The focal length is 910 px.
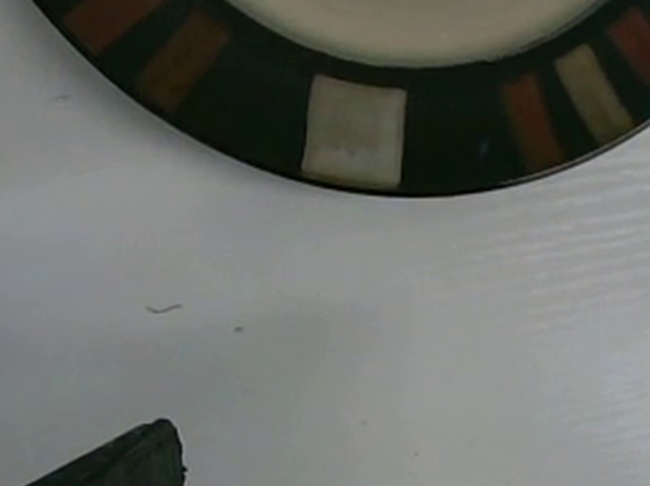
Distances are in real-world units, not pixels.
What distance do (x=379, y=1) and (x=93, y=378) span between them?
0.133m

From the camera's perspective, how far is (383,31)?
24.4cm

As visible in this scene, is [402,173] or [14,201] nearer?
[402,173]

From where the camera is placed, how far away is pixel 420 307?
0.884 ft

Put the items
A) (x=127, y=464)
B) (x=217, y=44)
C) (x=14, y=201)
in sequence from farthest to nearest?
(x=14, y=201) > (x=217, y=44) > (x=127, y=464)

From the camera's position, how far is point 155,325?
0.268 metres

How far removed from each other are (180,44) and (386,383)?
0.112 m

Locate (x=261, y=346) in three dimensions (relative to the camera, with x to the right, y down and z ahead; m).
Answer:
(-0.018, 0.031, 0.270)

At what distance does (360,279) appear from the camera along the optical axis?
10.52 inches

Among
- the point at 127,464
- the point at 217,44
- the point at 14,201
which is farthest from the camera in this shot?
the point at 14,201

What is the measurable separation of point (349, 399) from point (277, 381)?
2.2 cm

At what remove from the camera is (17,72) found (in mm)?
254

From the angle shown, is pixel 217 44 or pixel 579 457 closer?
pixel 217 44

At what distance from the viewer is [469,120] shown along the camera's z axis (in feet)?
0.791

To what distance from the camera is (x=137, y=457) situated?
13.2 cm

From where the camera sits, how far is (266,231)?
0.264 m

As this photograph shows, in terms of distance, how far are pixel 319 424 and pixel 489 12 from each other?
5.08 inches

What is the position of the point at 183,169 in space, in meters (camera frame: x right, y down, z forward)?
(-0.038, -0.020, 0.260)

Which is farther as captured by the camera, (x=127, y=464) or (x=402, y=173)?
(x=402, y=173)

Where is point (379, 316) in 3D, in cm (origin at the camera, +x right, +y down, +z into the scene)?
(1.6, 2.2, 27.0)

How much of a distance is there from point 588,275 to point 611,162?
35 mm

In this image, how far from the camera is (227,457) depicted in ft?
0.904

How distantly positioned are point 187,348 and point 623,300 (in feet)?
0.434
